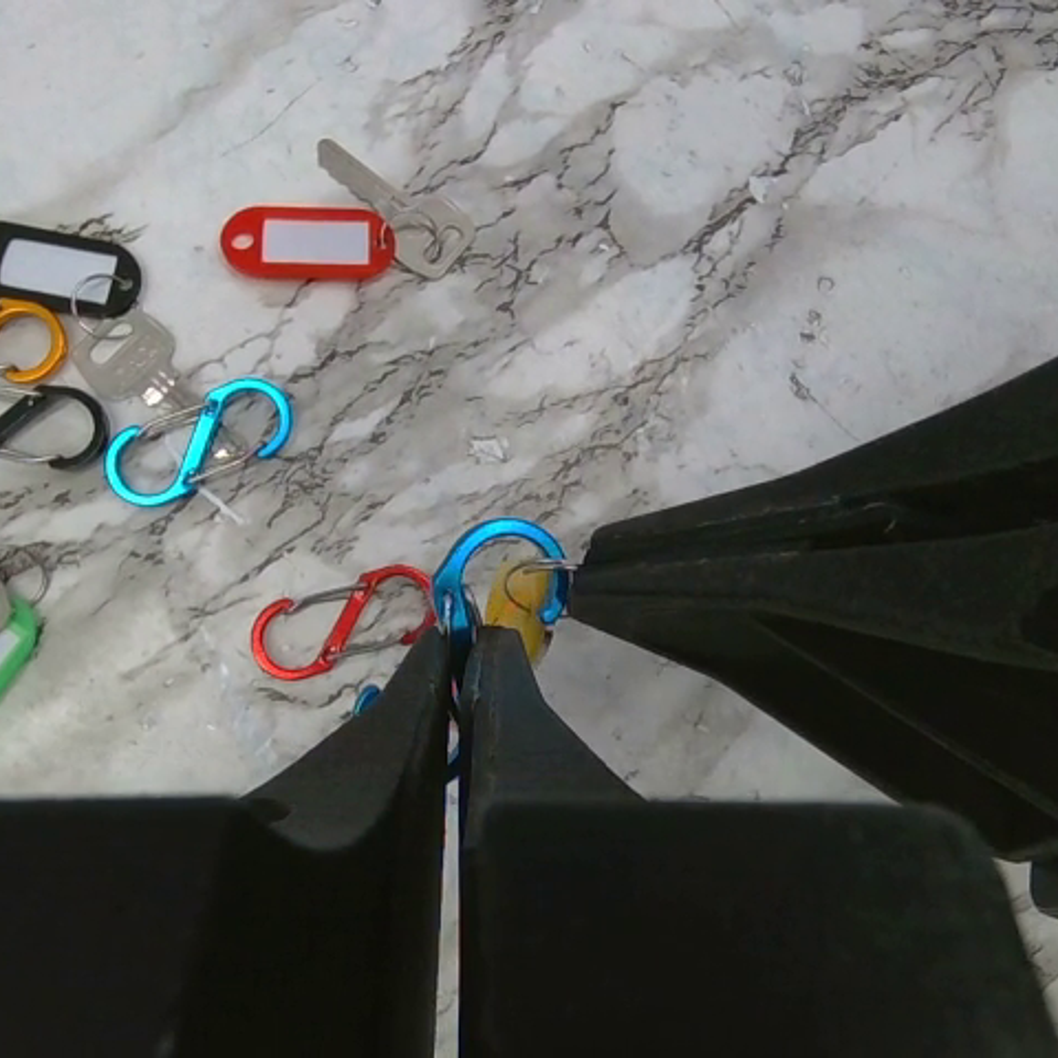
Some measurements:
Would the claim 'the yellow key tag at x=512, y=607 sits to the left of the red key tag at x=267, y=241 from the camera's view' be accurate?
No
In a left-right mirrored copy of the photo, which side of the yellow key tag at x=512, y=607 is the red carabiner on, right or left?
Right
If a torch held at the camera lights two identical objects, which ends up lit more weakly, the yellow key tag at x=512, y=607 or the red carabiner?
The red carabiner
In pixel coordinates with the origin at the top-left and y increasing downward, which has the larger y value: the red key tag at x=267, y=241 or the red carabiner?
The red carabiner
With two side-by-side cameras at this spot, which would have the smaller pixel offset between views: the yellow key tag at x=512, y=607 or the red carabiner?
The red carabiner
